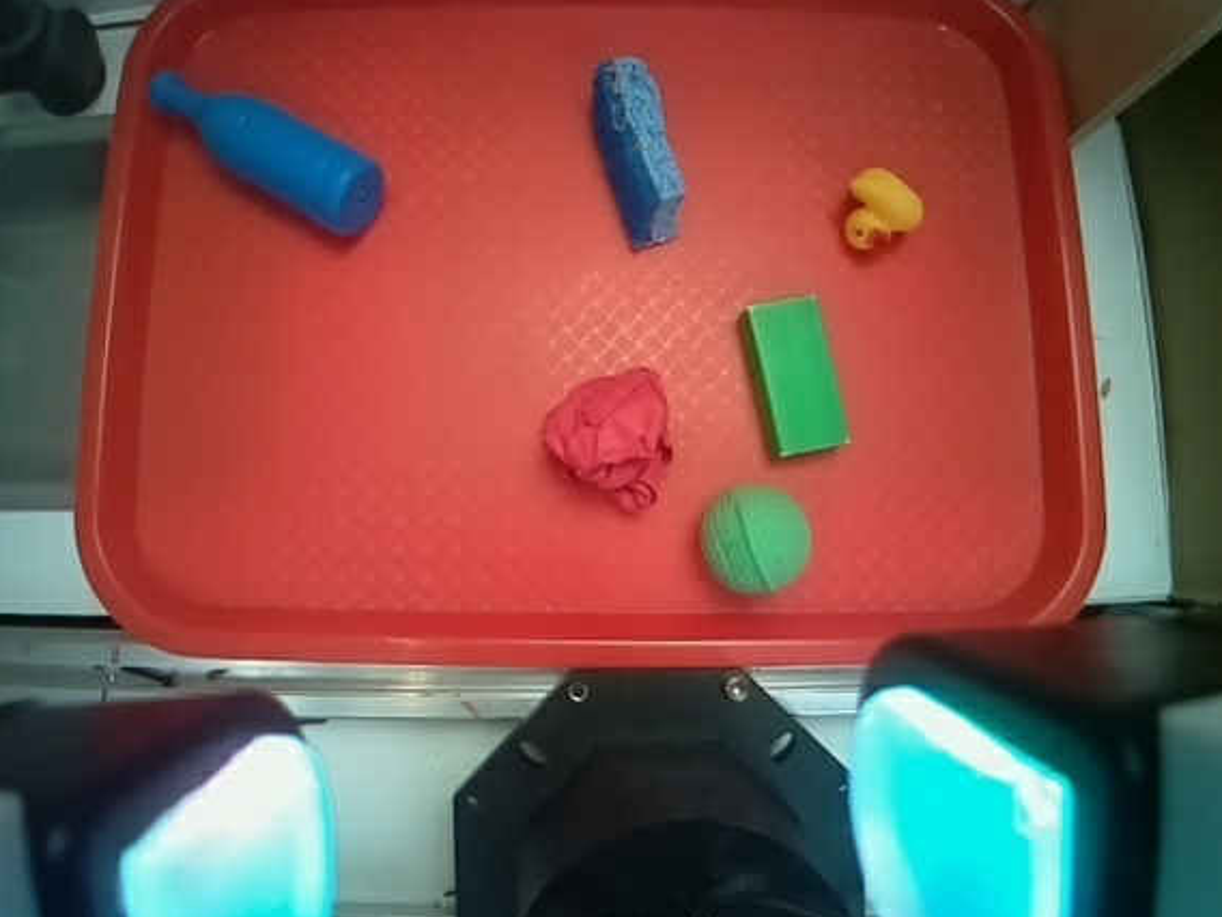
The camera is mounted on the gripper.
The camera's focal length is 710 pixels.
> I'd like the real length of the blue sponge, please. Report lengths in centimeters.
7.4 cm, roughly.
> need distance the bottle at x=265, y=151 to the crumpled red cloth at x=607, y=438
Report lengths in centimeters.
Straight line: 17.5 cm.
> In three-dimensional space, how far apart are the blue sponge at x=640, y=151 and the green block at x=794, y=375, in centimeters?
Best guess: 10.4 cm.
